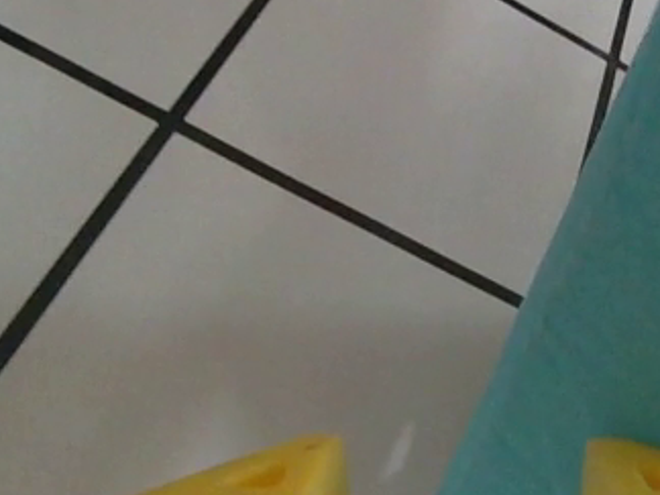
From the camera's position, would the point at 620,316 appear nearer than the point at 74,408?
Yes

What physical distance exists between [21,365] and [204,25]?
0.304 feet

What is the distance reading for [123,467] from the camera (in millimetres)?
152

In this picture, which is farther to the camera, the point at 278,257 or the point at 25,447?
the point at 278,257

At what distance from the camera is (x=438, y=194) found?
200mm

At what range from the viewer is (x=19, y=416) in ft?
0.50

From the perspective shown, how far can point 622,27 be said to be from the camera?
255 millimetres

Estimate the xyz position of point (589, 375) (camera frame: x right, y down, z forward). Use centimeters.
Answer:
(2.7, 1.4, 8.3)

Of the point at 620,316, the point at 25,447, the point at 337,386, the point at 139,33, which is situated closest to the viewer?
the point at 620,316

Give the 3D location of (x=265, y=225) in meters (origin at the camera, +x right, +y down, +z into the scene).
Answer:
(-0.014, -0.005, 0.182)

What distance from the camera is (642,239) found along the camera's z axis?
0.240 feet

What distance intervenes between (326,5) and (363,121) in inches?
1.51

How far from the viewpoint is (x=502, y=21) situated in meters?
0.24

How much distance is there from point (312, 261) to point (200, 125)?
41mm

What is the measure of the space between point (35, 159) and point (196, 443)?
0.07 meters

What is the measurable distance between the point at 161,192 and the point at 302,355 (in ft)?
0.15

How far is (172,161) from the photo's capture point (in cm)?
18.3

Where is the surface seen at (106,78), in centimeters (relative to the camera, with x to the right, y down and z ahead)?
(-4.9, -3.8, 18.8)

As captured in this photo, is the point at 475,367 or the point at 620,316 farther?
the point at 475,367

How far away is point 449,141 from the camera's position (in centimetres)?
20.9

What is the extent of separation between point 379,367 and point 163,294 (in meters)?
0.05

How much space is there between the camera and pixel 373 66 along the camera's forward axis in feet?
0.70

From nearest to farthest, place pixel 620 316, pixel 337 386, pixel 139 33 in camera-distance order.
pixel 620 316 → pixel 337 386 → pixel 139 33
